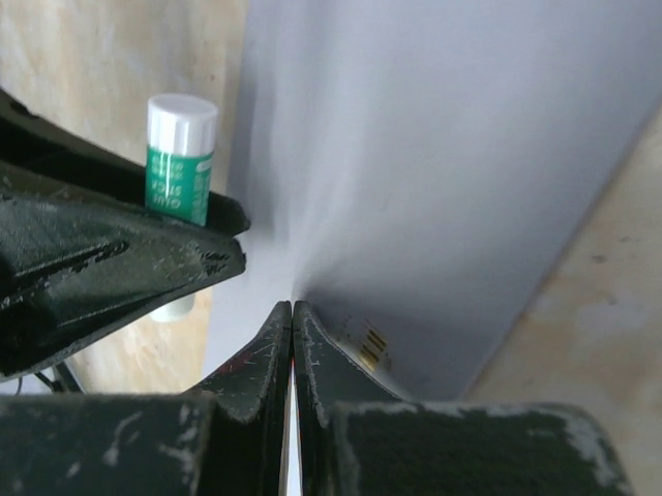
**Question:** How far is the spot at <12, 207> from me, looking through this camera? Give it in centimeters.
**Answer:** 11.3 centimeters.

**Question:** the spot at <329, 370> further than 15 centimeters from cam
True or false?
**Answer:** False.

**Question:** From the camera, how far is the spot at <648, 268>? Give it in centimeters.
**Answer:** 8.0 centimeters.

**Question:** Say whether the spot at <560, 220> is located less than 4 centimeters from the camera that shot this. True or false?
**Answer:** False.

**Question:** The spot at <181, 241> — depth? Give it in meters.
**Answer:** 0.130 meters.

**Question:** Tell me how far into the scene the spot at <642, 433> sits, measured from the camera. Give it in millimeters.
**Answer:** 87 millimeters.

